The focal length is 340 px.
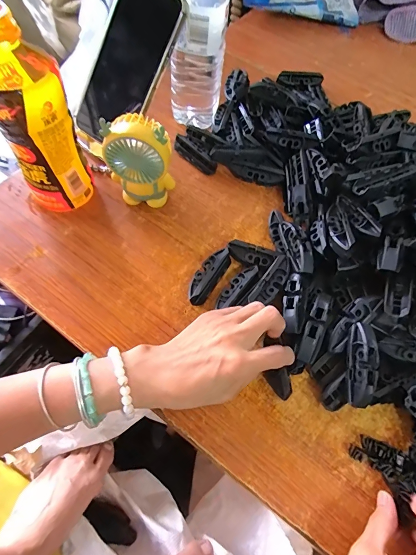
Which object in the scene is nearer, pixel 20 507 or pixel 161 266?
pixel 161 266

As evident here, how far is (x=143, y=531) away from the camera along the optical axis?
0.478m

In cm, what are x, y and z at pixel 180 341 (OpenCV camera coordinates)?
(-2.3, 5.4, 29.1)

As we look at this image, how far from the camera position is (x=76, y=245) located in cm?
38.3

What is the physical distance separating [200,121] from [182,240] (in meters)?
0.207

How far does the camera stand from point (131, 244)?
1.275ft

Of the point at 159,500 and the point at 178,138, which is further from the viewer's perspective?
the point at 159,500

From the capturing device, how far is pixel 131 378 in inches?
10.82

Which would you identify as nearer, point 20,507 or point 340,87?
point 20,507

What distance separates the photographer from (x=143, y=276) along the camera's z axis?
37.1cm

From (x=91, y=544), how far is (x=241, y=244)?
414 millimetres

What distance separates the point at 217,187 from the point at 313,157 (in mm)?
122

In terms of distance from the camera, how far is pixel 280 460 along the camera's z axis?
0.296 m

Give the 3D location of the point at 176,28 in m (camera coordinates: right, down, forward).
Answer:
(-0.033, -0.258, 0.353)

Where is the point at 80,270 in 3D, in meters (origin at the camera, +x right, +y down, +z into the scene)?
(-0.136, -0.008, 0.365)

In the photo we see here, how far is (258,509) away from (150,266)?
1.439 feet

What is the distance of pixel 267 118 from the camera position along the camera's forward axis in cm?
47.2

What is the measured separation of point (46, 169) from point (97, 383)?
0.222 meters

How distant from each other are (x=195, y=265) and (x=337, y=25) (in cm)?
59.1

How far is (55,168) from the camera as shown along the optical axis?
0.349m

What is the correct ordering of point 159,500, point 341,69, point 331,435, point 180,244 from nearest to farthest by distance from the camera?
point 331,435 → point 180,244 → point 159,500 → point 341,69

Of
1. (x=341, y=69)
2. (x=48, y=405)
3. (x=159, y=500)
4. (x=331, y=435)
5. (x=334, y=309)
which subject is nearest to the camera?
(x=48, y=405)

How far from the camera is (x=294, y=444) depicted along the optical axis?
303 millimetres
